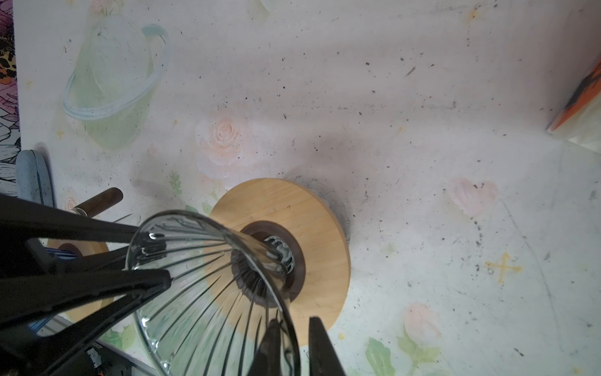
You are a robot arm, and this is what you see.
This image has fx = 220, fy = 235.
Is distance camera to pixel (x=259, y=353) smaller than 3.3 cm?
No
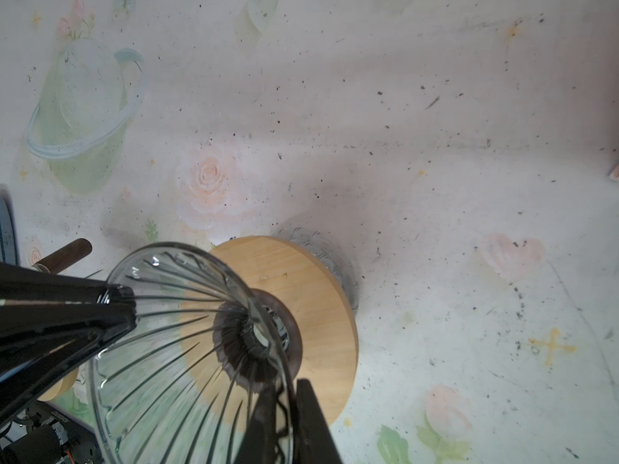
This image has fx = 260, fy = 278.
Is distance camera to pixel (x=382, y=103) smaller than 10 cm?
No
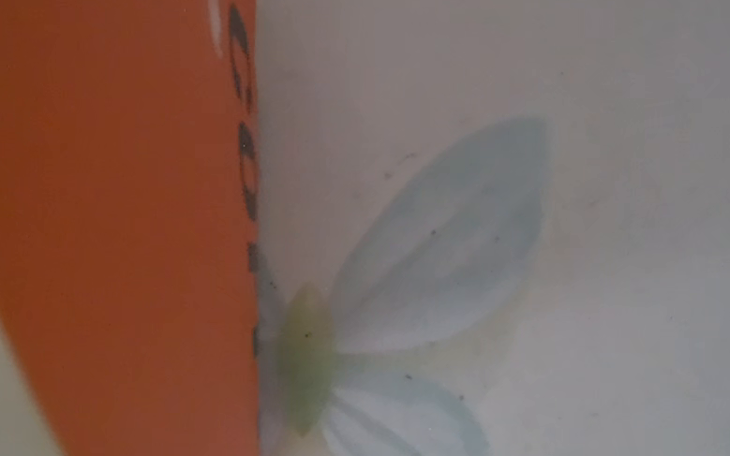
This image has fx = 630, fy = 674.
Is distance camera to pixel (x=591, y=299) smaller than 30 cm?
Yes
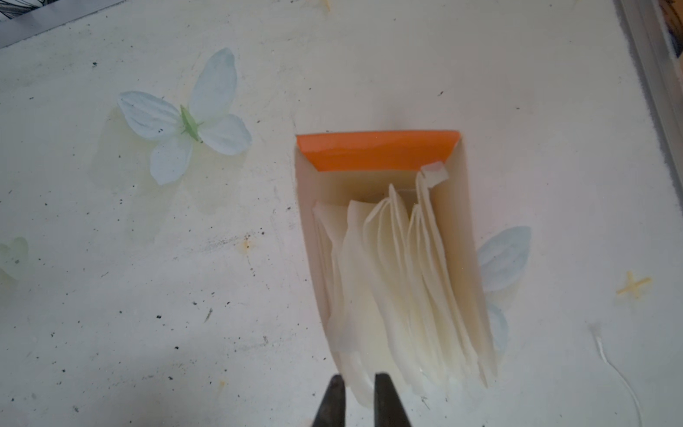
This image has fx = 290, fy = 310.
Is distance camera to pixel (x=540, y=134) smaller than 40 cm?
Yes
